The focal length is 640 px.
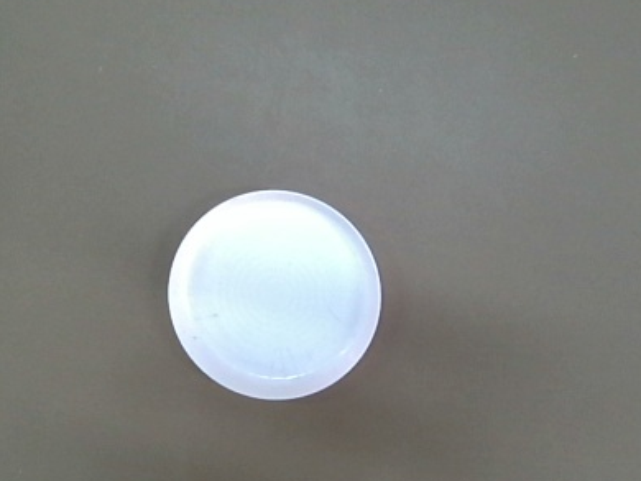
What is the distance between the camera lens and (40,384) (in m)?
0.580

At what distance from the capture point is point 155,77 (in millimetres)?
554

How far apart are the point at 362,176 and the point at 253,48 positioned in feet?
0.464

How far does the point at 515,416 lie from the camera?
569 millimetres

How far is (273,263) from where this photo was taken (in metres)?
0.556

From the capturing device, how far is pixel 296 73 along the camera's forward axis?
55.0 centimetres

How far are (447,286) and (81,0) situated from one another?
0.400 m

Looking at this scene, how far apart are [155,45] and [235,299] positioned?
229 mm

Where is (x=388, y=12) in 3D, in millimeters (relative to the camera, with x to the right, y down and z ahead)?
(56, -187, 545)

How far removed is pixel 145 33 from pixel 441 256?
0.318 m

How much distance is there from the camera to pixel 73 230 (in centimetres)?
56.7

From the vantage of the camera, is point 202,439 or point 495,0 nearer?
point 495,0

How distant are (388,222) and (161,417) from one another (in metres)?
0.276

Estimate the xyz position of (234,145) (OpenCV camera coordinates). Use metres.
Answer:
(-0.075, -0.081, 0.557)

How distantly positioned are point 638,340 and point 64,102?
543mm

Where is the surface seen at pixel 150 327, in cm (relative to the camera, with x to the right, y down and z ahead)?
(-15.6, 8.0, 57.3)

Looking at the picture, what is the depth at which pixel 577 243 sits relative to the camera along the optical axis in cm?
55.5

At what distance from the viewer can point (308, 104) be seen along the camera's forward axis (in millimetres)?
552

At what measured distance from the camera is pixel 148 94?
0.555m
